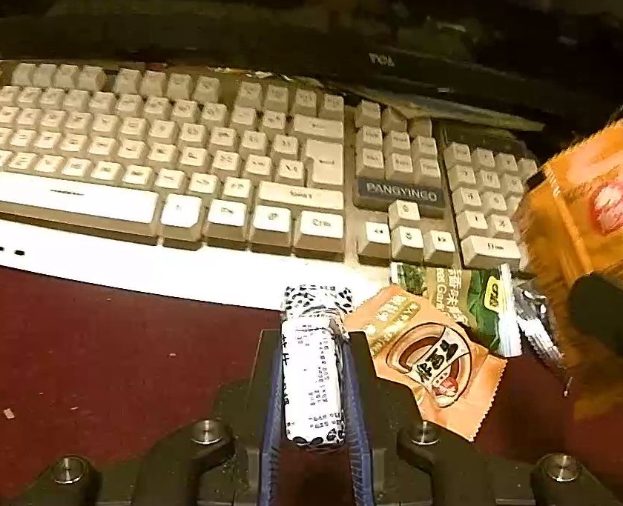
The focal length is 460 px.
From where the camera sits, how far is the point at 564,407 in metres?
0.206

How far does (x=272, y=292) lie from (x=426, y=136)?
154 mm

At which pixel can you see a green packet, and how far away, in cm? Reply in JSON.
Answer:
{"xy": [452, 298], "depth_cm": 21.3}

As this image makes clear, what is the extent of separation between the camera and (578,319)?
116 millimetres

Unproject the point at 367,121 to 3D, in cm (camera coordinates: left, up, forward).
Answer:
(-3.7, 8.7, 29.0)

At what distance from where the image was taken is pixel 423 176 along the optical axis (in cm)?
27.3

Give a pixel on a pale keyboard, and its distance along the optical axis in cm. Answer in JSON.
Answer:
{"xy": [182, 164], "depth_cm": 24.5}

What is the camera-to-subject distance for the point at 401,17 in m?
0.270

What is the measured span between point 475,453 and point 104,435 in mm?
152

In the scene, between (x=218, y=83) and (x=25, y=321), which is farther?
(x=218, y=83)

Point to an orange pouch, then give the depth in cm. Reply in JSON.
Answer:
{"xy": [426, 365], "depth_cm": 18.8}

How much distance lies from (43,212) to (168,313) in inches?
3.58

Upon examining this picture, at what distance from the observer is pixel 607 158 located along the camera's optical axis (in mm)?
120

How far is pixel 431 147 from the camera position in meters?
0.284

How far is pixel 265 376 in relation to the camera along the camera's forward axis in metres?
0.101

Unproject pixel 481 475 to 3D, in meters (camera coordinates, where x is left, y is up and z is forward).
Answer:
(-0.029, -0.038, 0.067)

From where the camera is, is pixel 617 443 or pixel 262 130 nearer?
pixel 617 443

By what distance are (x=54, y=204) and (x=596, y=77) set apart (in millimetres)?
394

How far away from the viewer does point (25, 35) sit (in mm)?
261

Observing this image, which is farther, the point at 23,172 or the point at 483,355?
the point at 23,172

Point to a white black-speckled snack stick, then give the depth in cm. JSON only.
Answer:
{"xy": [313, 380], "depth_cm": 10.7}

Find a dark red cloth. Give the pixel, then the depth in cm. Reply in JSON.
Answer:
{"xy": [78, 350], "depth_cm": 18.8}
